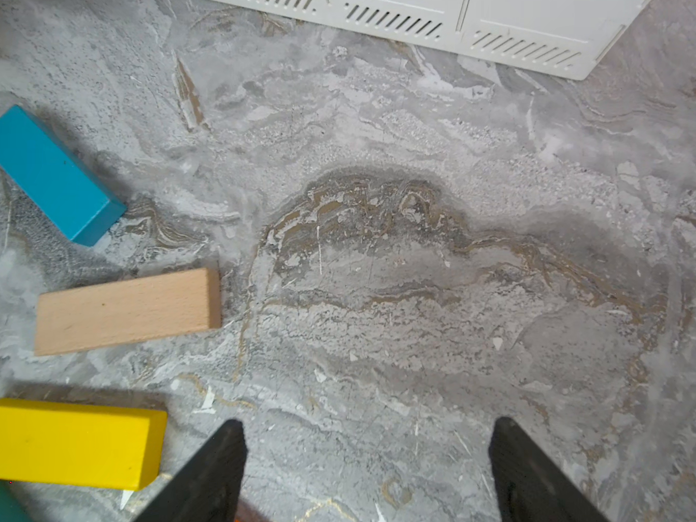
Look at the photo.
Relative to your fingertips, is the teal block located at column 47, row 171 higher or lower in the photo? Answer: higher
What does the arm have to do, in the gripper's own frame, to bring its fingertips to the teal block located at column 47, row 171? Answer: 18.9 centimetres to the left, 3.2 centimetres up, 13.2 centimetres forward
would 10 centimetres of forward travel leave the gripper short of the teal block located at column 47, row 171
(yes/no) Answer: yes
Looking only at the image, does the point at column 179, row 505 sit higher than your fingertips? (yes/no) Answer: no
